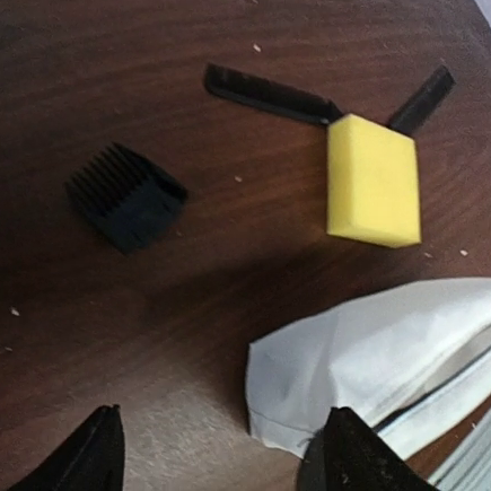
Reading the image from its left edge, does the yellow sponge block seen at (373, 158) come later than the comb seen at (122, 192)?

Yes.

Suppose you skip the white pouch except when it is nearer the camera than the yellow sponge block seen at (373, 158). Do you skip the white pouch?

No.

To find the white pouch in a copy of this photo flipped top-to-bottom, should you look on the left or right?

Right.

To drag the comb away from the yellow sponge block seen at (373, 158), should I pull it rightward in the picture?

No.

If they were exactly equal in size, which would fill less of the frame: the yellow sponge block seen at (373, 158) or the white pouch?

The yellow sponge block.

